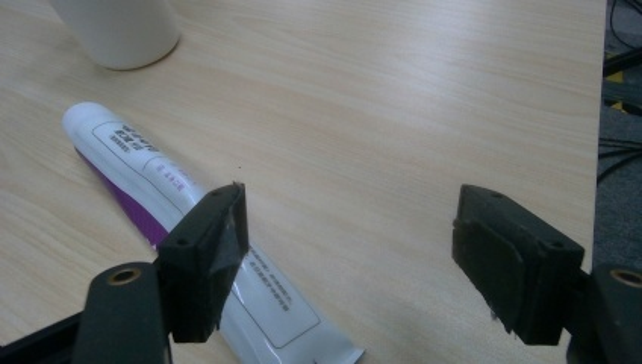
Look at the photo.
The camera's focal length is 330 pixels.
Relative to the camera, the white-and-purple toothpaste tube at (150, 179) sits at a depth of 14.9 cm.
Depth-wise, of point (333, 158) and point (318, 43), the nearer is point (333, 158).
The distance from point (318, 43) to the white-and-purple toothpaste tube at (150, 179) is 16.5 cm.
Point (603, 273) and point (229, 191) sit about 8.5 cm from each other.
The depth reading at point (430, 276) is 14.3 cm.
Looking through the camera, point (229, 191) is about 9.2 cm away.
